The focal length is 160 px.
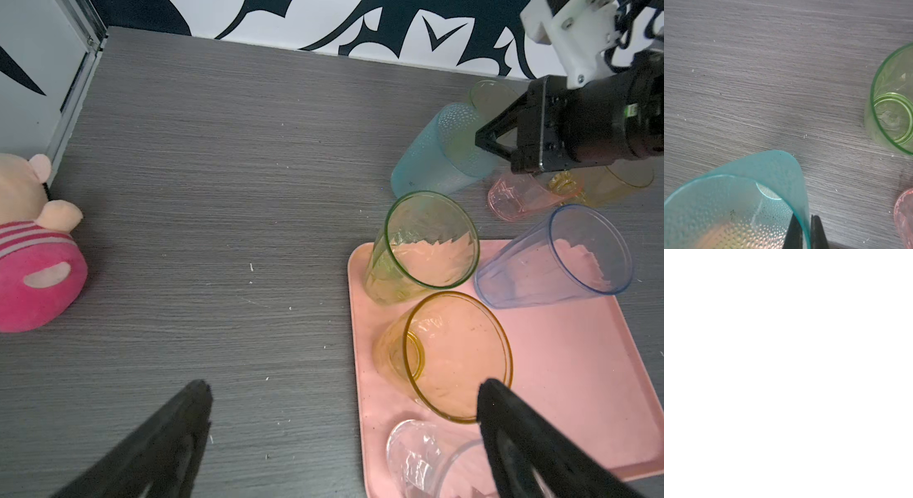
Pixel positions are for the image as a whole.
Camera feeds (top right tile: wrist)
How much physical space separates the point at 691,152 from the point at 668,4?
0.245 meters

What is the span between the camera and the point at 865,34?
0.702 feet

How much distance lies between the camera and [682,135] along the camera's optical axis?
0.268 m

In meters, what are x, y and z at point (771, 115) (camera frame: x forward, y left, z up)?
(0.234, 0.022, 0.011)

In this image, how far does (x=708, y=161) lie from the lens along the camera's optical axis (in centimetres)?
24.9

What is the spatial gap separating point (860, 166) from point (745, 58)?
0.220m

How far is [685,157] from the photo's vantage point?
0.261 metres

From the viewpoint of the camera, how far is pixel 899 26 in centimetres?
20.3

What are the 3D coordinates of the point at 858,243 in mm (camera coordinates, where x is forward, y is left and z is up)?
(177, -84, -134)

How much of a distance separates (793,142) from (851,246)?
0.138 meters

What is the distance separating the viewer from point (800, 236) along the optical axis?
69 mm

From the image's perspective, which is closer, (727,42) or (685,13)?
(727,42)

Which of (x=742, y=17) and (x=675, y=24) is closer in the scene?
(x=742, y=17)

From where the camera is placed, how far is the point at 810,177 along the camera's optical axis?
0.672ft

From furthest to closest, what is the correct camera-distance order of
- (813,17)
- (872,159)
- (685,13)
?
(685,13) > (813,17) > (872,159)

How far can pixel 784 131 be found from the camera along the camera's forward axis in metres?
0.224

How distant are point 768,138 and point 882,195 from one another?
16.1 centimetres
